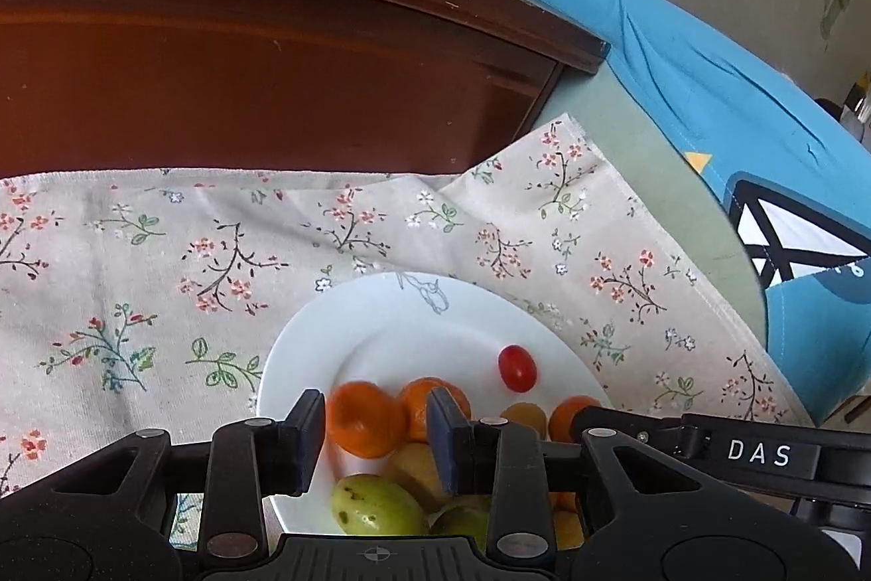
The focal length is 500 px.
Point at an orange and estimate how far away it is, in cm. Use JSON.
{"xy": [364, 417], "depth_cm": 18.5}
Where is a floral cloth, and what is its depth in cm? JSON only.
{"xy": [29, 321], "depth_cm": 18.0}
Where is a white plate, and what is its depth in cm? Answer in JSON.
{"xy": [386, 331], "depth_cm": 25.3}
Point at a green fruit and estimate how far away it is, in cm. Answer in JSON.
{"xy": [368, 504], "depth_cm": 15.8}
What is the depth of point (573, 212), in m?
0.348
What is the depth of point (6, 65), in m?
0.170
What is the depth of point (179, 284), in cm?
23.0
